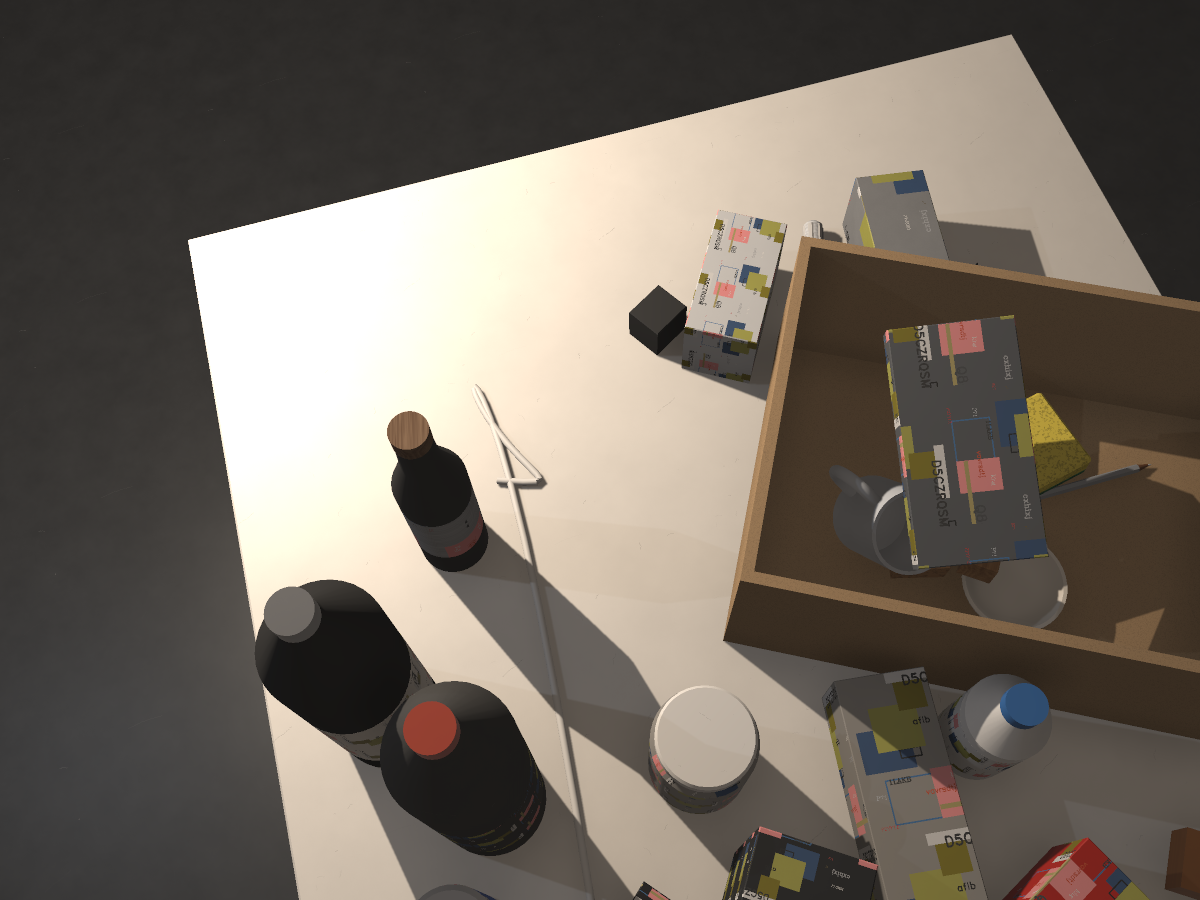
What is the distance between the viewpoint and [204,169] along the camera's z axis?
2058 millimetres

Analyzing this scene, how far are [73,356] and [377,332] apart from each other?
104.1 cm

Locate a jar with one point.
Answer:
[702,749]

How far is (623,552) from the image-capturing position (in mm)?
1009

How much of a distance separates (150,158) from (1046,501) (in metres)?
1.704

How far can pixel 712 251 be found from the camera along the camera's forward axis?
1042 mm

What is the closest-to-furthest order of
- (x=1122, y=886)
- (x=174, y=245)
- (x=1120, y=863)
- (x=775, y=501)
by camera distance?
(x=1122, y=886) → (x=1120, y=863) → (x=775, y=501) → (x=174, y=245)

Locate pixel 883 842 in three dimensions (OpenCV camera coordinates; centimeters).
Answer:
(20.9, 28.9, 84.4)

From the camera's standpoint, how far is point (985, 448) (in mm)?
861

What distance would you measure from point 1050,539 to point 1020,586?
0.055 m

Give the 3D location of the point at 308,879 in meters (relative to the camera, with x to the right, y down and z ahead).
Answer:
(-0.230, 0.340, 0.906)

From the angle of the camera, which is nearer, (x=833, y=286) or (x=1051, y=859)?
(x=1051, y=859)

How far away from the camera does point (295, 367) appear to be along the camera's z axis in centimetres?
109.3

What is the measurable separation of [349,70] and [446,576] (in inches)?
56.79

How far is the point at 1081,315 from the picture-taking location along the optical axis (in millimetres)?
937

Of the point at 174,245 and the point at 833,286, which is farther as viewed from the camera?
the point at 174,245

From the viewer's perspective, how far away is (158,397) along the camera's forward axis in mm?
1873

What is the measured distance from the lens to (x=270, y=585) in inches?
39.58
